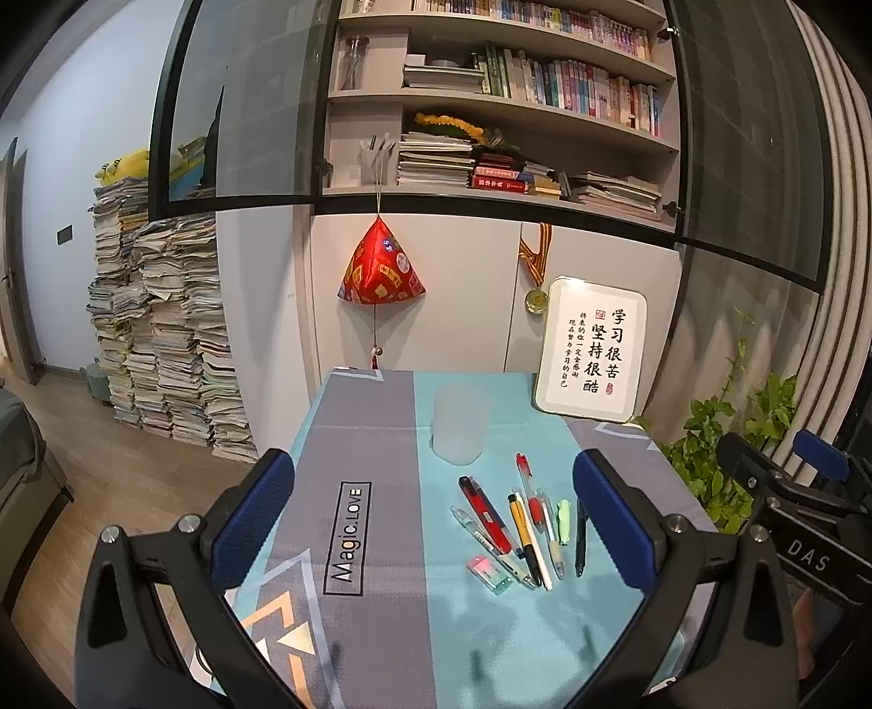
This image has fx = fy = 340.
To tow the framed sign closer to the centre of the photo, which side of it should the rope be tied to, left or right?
left
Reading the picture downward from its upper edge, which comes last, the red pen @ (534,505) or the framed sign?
the red pen
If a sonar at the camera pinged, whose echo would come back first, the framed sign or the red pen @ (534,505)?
the red pen
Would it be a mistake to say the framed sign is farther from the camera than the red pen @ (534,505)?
no
